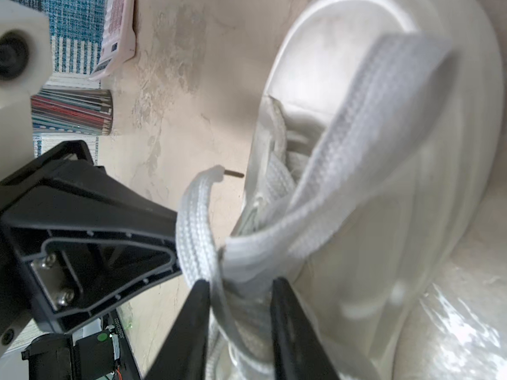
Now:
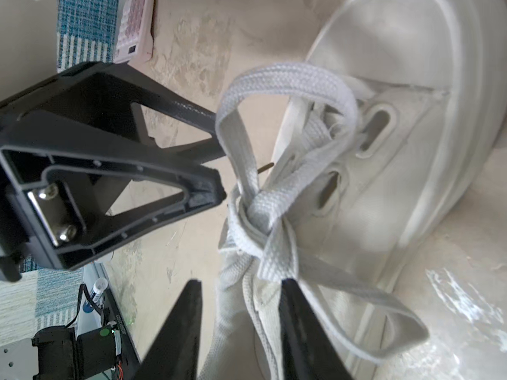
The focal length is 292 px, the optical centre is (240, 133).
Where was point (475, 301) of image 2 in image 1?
[466, 320]
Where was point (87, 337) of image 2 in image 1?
[84, 342]
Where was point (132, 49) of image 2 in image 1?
[114, 47]
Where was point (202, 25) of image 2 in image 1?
[179, 17]
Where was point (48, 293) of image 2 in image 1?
hidden
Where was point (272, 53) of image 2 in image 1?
[245, 42]
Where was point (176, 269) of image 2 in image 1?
hidden
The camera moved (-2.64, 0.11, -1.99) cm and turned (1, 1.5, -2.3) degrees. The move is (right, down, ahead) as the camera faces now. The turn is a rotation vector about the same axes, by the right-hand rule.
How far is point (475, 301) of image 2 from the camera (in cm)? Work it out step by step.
Match in image 1: (466, 320)
Lens distortion: small, but non-square pixels can throw off triangulation
Depth ≈ 13.6 cm
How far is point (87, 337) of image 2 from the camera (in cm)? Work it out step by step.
Match in image 1: (84, 342)
Lens distortion: small, but non-square pixels can throw off triangulation
Depth ≈ 48.6 cm
